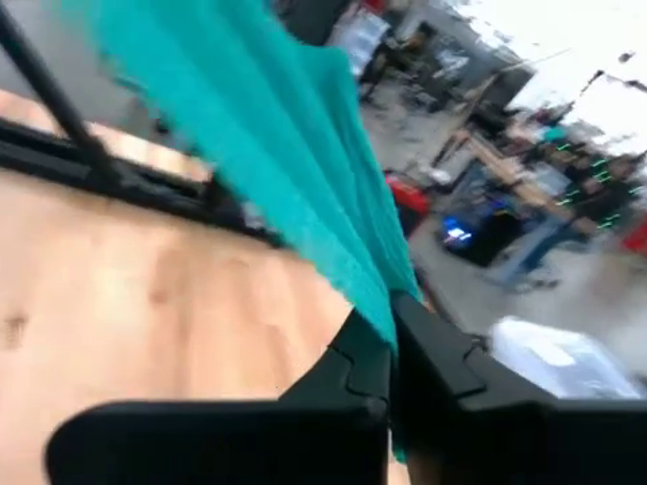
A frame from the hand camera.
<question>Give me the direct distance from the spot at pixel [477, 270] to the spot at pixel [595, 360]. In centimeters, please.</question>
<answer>The distance is about 313.6 centimeters.</answer>
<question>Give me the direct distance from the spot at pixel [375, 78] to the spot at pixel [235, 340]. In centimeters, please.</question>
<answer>The distance is about 478.3 centimeters.</answer>
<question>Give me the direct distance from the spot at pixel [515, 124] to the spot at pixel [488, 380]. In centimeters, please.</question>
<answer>The distance is about 427.6 centimeters.</answer>
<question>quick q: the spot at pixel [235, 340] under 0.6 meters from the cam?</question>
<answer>Yes</answer>
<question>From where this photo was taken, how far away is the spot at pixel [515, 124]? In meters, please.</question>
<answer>3.832 meters.</answer>
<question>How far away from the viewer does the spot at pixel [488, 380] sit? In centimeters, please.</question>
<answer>I'd estimate 6.2 centimeters.</answer>
